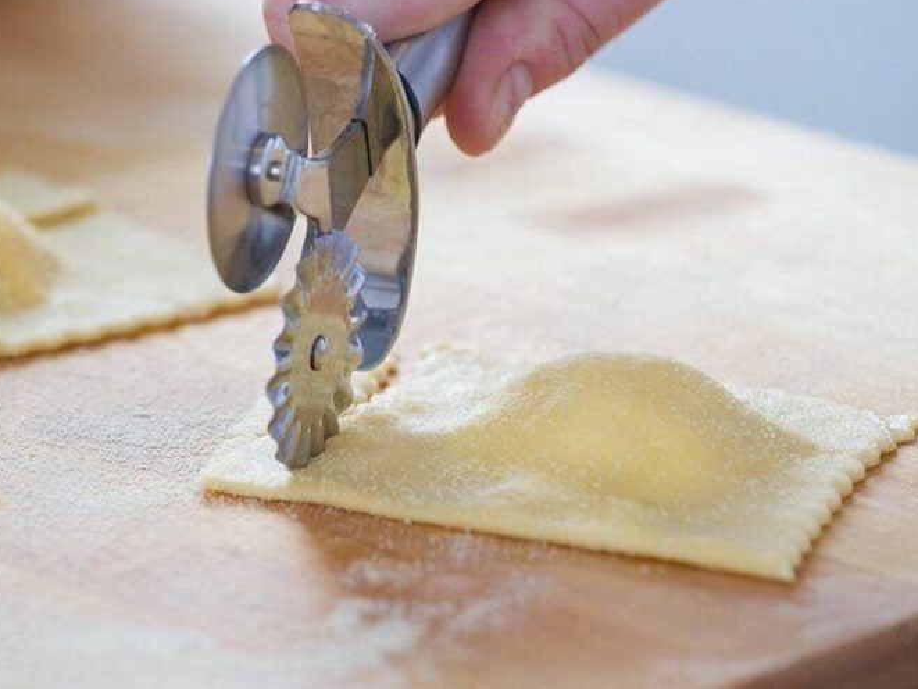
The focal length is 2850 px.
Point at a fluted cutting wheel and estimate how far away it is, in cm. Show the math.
Position in the image: (315, 347)
Edge pixels: (296, 467), (338, 231)
Apparent size = sqrt((338 - 296)**2 + (467 - 231)**2) = 240 px
True size ~ 3.4 cm
Distance = focal length * true size / apparent size = 2850 * 3.4 / 240 = 40.4 cm
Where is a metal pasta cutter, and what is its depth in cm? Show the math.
Position in the image: (340, 193)
Edge pixels: (299, 464), (345, 14)
Apparent size = sqrt((345 - 299)**2 + (464 - 14)**2) = 452 px
True size ~ 6.5 cm
Distance = focal length * true size / apparent size = 2850 * 6.5 / 452 = 41.0 cm
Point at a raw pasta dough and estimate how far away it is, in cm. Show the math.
Position in the image: (586, 459)
Edge pixels: (225, 447), (908, 436)
Apparent size = sqrt((908 - 225)**2 + (447 - 436)**2) = 683 px
True size ~ 9.8 cm
Distance = focal length * true size / apparent size = 2850 * 9.8 / 683 = 40.9 cm
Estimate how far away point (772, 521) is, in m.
0.395
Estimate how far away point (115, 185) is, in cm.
53.9
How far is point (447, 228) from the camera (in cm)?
51.9
